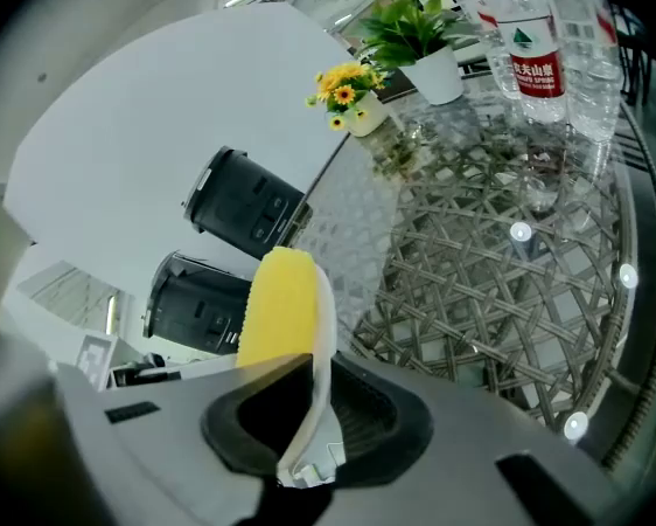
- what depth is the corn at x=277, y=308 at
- 4.7 inches
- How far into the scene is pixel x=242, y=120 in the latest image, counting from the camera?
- 55.0 inches
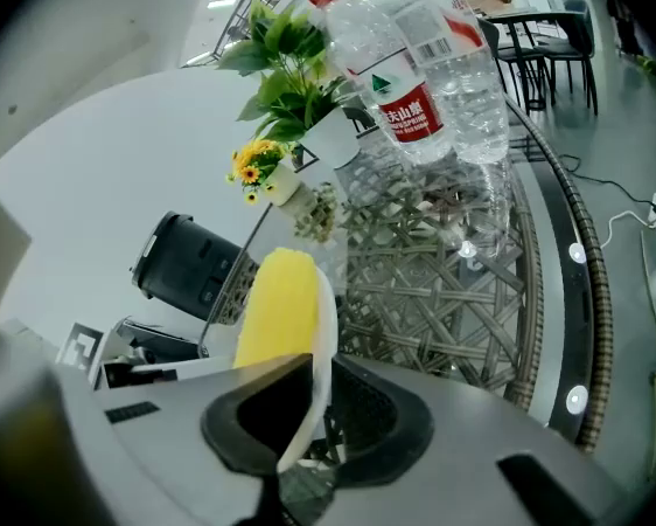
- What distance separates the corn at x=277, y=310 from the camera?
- 4.7 inches
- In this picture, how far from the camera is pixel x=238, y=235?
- 72.7 inches
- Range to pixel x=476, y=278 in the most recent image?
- 4.5 inches
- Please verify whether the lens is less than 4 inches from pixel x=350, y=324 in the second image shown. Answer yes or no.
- no
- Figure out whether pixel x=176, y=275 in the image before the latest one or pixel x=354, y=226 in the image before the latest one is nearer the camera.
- pixel x=354, y=226 in the image before the latest one
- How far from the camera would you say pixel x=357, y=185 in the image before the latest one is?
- 13.3 inches
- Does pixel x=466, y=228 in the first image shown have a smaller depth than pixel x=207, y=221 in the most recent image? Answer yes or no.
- yes
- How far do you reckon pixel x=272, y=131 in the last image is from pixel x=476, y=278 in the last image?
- 14.3 inches
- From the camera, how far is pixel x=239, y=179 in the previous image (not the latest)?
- 38.0 inches
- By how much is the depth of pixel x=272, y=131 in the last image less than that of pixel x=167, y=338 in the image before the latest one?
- 25.6 inches
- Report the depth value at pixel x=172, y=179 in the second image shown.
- 52.2 inches
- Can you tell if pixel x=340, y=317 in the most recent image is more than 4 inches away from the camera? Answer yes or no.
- yes
